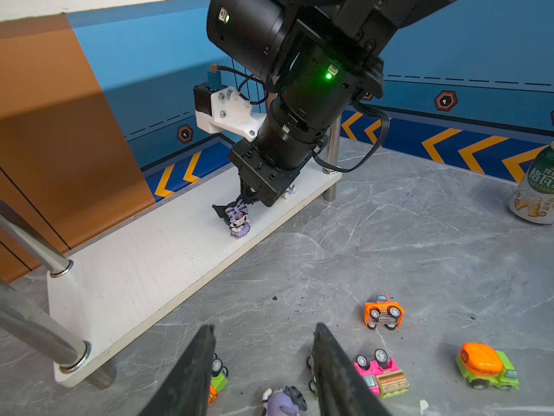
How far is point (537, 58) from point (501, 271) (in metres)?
0.387

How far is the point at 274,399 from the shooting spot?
0.776 feet

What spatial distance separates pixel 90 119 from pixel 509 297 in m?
0.741

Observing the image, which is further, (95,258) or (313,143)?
(95,258)

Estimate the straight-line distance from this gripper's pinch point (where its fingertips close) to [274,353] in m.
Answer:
0.238

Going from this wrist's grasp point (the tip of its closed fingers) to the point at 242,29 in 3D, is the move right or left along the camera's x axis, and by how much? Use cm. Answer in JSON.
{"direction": "left", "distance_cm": 1.9}

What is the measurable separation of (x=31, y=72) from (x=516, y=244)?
0.830 m

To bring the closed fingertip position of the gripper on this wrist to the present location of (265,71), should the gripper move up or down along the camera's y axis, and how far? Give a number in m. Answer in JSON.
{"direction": "up", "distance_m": 0.150}

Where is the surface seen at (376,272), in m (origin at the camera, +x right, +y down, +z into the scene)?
(0.153, 0.093, 0.373)

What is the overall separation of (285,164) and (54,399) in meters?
0.388

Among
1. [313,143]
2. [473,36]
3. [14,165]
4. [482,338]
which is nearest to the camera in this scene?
[313,143]

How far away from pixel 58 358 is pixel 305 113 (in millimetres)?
332

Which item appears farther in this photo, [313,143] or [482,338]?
[482,338]

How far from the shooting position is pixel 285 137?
0.215 m

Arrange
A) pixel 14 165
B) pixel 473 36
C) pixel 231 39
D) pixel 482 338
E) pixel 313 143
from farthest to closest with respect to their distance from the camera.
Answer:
pixel 473 36
pixel 14 165
pixel 482 338
pixel 313 143
pixel 231 39

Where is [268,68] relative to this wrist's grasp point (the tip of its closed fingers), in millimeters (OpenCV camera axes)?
(-1, -150, 83)

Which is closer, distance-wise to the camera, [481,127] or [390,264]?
[390,264]

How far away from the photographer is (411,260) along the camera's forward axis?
0.384 meters

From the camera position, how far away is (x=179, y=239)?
368 millimetres

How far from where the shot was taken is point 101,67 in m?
0.423

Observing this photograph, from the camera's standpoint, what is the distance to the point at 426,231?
0.424 m

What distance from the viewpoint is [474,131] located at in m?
0.565

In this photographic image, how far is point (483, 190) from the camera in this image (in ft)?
1.610

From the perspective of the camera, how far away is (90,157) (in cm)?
46.3

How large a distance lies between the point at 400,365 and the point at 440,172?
427mm

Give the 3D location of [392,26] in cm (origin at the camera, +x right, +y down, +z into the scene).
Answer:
(6.6, -9.8, 13.7)

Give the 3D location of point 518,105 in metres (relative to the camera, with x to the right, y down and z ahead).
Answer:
(0.485, -0.193, 0.498)
